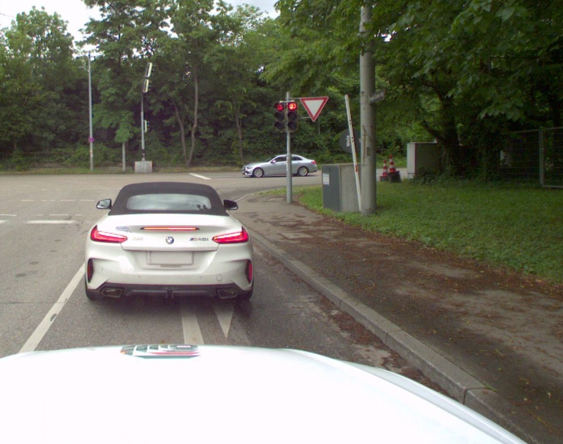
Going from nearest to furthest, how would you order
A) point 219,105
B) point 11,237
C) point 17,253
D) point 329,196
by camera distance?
point 17,253 < point 11,237 < point 329,196 < point 219,105

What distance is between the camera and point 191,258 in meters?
4.85

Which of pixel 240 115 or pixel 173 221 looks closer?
pixel 173 221

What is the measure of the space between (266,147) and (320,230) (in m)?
32.2

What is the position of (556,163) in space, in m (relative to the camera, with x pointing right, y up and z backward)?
(10.41, 2.49, -22.47)

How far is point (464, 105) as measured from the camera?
21359 millimetres

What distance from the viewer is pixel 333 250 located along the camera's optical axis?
8254 mm

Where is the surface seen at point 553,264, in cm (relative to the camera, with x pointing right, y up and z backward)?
(307, -44, -689)

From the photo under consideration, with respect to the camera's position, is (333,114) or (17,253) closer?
(17,253)

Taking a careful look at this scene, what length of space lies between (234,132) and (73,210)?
93.5ft

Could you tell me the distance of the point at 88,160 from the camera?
125ft

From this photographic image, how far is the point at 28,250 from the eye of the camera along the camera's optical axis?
7457 mm

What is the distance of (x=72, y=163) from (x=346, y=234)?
3345cm

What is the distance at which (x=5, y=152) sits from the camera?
1439 inches

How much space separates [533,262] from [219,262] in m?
4.09

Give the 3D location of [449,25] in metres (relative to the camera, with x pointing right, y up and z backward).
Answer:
(1.77, 2.16, -5.73)

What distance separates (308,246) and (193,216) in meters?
3.82

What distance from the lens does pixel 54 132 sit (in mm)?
39575

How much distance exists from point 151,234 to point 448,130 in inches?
704

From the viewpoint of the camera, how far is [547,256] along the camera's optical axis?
24.0 ft

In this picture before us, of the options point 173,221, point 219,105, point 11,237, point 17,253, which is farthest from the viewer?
point 219,105

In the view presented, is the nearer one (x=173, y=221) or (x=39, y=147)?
(x=173, y=221)

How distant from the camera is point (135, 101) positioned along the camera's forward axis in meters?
37.9
